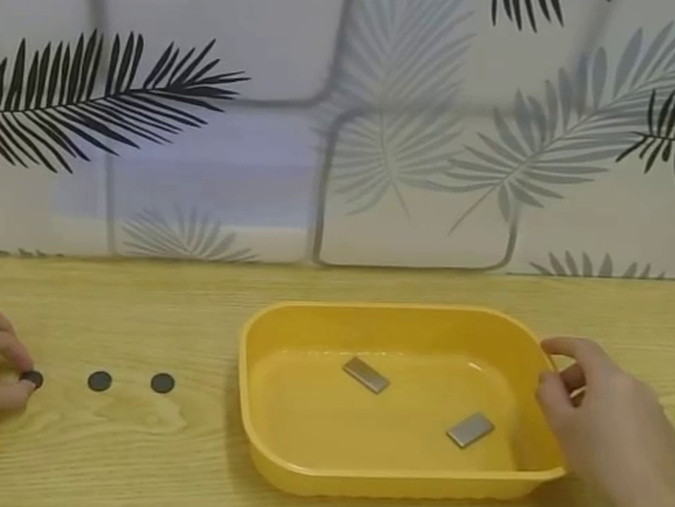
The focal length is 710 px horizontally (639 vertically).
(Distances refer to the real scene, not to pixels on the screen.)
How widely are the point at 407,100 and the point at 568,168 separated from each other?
17.6 centimetres

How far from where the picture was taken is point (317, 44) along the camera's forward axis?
1.806 feet

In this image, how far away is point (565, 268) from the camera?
754mm

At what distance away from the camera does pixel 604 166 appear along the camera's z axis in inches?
26.64

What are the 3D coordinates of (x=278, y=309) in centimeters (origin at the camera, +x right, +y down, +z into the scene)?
(-5.2, 5.3, 61.7)

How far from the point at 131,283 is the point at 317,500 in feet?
0.895

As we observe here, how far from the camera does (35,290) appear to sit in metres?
0.633

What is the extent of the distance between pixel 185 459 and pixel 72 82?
1.122 ft

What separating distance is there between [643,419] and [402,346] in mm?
195

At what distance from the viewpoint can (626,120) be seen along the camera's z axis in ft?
2.108

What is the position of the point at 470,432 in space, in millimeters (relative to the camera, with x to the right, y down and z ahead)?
(102, 156, 605)

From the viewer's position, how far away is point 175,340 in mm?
619

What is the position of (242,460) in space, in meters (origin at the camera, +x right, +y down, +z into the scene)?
(-0.074, 0.173, 0.547)

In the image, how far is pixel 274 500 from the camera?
0.531 meters

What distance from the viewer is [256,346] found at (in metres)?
0.608

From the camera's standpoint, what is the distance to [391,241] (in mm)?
698
